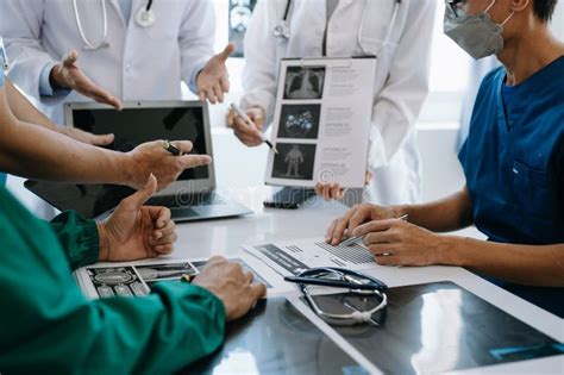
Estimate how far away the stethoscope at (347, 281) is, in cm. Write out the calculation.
Edge pixels: (284, 280), (380, 280)
Real size ≈ 15.4 cm
Apparent size = 380 - 284 = 96 px
Focal length ≈ 620 px
Depth = focal length * real size / apparent size = 620 * 15.4 / 96 = 99.5 cm
